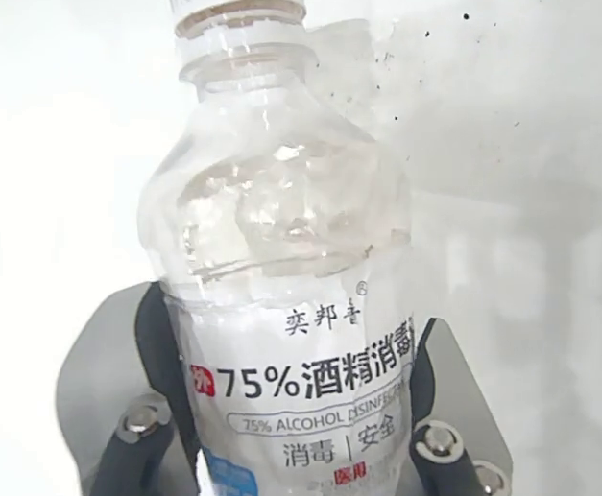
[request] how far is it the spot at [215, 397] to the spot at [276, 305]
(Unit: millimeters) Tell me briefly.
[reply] Roughly 28 mm.
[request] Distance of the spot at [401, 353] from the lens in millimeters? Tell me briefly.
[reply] 108 mm or so.
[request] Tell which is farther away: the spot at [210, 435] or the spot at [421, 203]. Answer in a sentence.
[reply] My answer is the spot at [421, 203].
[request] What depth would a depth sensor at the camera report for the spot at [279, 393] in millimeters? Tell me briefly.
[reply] 97 mm.
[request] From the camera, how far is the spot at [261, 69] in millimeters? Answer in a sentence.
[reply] It's about 106 mm away.
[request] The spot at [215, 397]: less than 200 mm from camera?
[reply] Yes.
